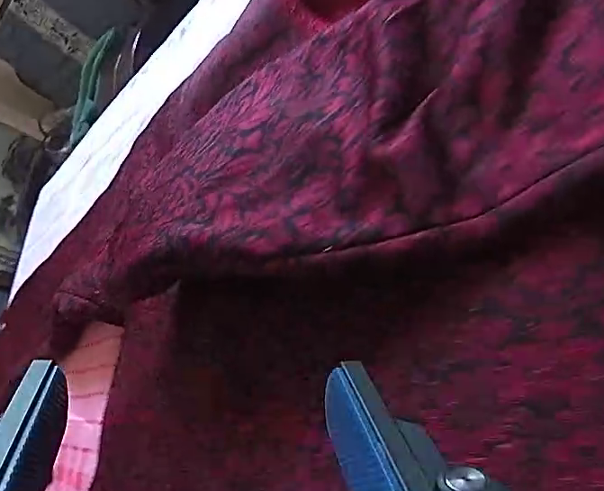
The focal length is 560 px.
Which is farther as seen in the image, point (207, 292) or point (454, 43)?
point (207, 292)

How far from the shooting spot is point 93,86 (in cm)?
121.0

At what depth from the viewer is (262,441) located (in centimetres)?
19.4

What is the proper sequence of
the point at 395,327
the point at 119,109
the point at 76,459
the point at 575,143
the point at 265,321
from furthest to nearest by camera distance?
the point at 119,109
the point at 76,459
the point at 265,321
the point at 395,327
the point at 575,143

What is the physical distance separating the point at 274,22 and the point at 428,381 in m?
0.231

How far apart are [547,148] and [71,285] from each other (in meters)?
0.334

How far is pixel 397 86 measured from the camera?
18.1cm

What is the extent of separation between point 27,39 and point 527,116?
5.538ft

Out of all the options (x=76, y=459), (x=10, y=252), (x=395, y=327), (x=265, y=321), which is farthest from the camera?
(x=10, y=252)

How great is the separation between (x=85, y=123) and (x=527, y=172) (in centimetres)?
116.7

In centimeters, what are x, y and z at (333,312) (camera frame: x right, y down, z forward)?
(1.1, 2.3, 19.7)

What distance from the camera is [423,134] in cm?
16.6

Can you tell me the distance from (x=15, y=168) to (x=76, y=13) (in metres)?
0.720

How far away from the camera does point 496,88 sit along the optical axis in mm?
157

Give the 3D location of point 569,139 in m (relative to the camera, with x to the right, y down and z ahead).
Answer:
(0.073, -0.028, 0.138)

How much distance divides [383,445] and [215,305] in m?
0.182

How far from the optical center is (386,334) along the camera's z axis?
6.85 inches

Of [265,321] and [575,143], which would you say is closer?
[575,143]

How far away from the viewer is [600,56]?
0.136 meters

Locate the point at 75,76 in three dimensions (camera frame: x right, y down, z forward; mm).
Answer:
(-669, -514, 1533)

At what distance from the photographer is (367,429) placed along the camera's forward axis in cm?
8.9

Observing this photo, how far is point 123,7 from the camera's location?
1333 mm

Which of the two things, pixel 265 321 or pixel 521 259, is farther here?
pixel 265 321
